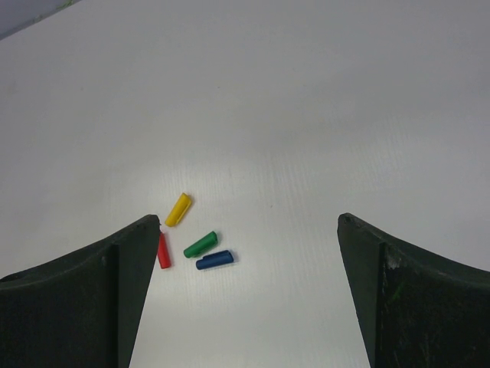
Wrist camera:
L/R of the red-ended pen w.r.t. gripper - left
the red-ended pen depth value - 340 millimeters
